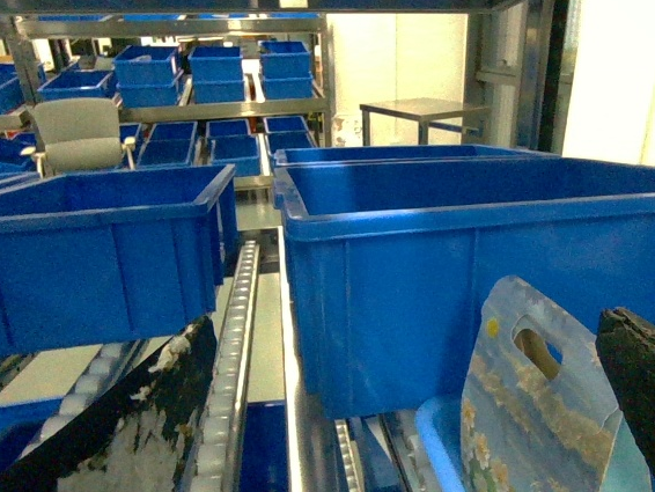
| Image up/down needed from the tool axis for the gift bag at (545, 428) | Down. |
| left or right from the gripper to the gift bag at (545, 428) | Right. |
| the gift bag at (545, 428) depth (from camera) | 24.4 cm. |
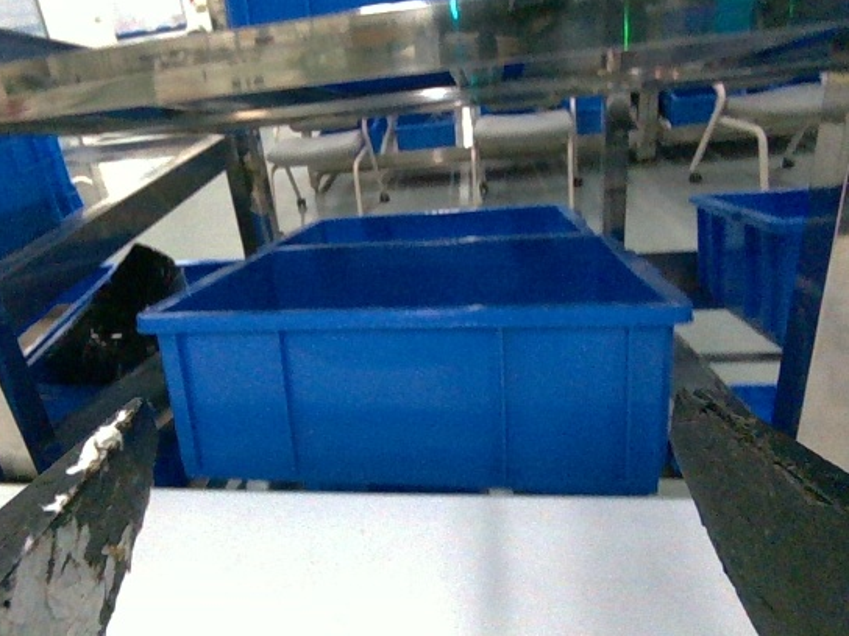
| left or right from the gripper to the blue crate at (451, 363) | Right. |
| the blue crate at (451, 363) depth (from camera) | 52.6 cm. |
